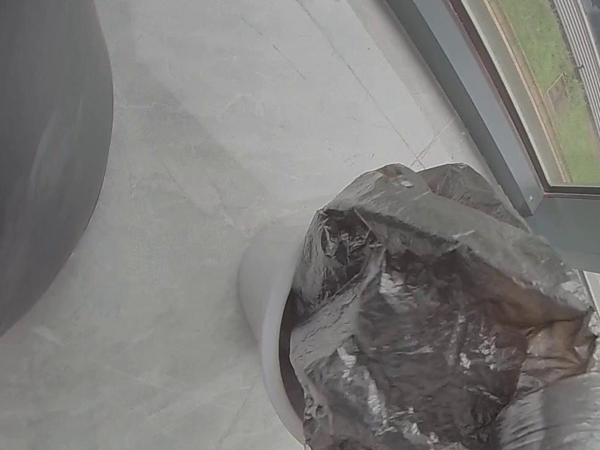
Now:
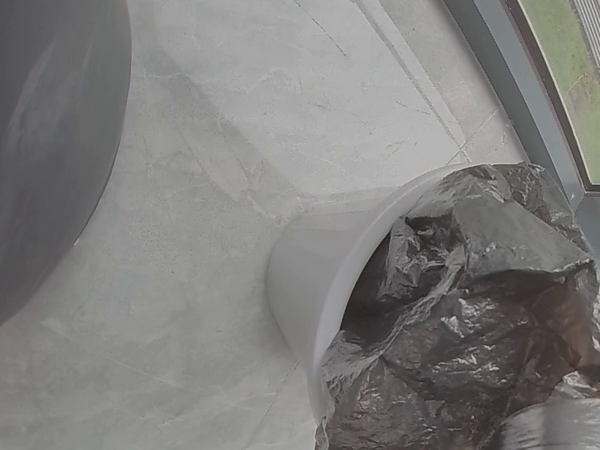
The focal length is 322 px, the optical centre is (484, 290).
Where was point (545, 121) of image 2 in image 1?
[500, 128]
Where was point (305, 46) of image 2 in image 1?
[267, 72]
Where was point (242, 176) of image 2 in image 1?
[214, 193]
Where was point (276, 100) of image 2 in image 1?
[242, 123]
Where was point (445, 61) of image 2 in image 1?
[400, 77]
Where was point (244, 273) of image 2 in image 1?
[218, 279]
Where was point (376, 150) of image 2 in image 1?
[335, 164]
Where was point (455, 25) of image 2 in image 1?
[410, 42]
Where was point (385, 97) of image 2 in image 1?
[342, 114]
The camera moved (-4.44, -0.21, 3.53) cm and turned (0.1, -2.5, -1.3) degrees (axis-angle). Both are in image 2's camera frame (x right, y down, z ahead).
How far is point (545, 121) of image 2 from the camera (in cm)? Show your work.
Same point in image 1: (500, 128)
Lens distortion: too large to triangulate
Depth ≈ 50.1 cm
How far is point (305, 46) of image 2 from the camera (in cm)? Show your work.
Same point in image 1: (267, 72)
Lens distortion: too large to triangulate
Depth ≈ 25.6 cm
